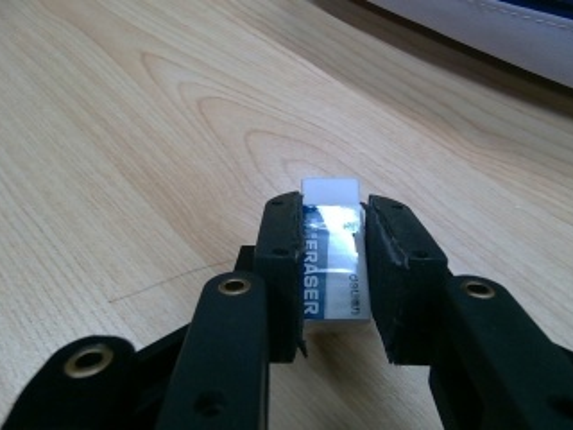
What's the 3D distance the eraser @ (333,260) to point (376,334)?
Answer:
31 mm
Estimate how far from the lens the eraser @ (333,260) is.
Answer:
89 mm
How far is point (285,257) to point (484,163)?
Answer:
101 mm
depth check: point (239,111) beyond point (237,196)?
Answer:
yes
